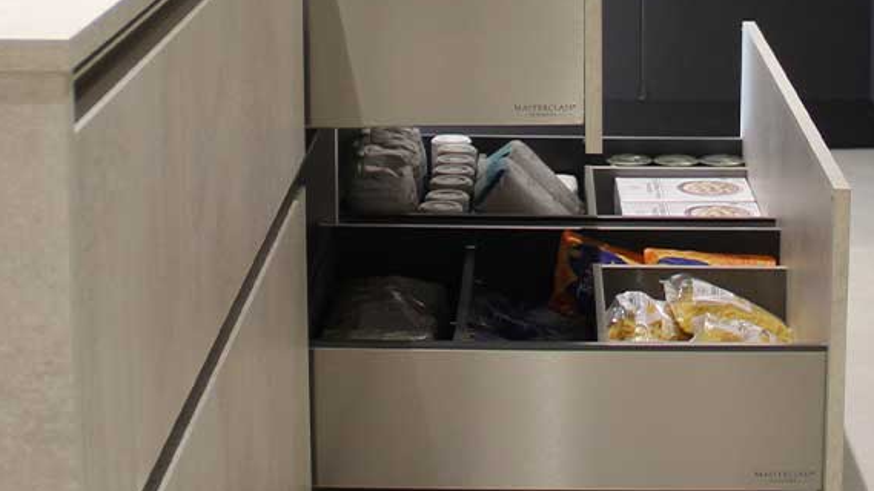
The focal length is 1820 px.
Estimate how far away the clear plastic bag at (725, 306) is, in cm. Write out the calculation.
Edge pixels: (661, 282), (789, 336)
Actual size ≈ 17.4 cm
Apparent size = √((789 − 661)² + (336 − 282)²) = 139 px
Distance from the camera = focal length × actual size ÷ apparent size = 1820 × 17.4 ÷ 139 = 227.8 cm
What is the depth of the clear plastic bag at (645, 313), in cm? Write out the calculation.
Edge pixels: (606, 337), (685, 337)
Actual size ≈ 9.9 cm
Apparent size = 685 − 606 = 79 px
Distance from the camera = focal length × actual size ÷ apparent size = 1820 × 9.9 ÷ 79 = 228.1 cm
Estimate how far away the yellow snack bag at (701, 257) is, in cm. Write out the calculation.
Edge pixels: (641, 256), (776, 259)
Actual size ≈ 18.5 cm
Apparent size = √((776 − 641)² + (259 − 256)²) = 135 px
Distance from the camera = focal length × actual size ÷ apparent size = 1820 × 18.5 ÷ 135 = 249.4 cm
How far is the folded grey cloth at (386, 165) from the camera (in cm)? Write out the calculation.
Edge pixels: (386, 127), (386, 215)
Actual size ≈ 13.2 cm
Apparent size = 215 − 127 = 88 px
Distance from the camera = focal length × actual size ÷ apparent size = 1820 × 13.2 ÷ 88 = 273.0 cm
